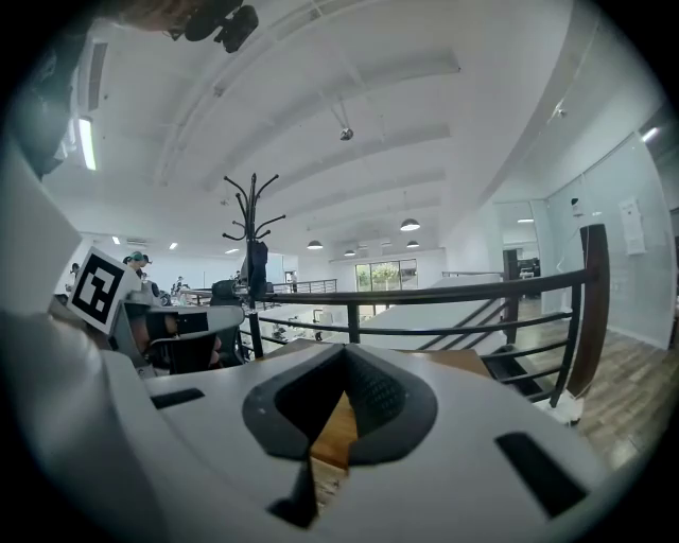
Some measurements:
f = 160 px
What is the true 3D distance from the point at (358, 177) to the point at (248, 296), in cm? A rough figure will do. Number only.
431
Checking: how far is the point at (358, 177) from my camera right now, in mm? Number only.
4031
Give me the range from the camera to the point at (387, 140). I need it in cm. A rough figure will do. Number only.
274
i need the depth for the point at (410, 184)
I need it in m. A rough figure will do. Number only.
4.08
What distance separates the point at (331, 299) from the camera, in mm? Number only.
1009
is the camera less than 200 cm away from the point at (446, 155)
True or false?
False.
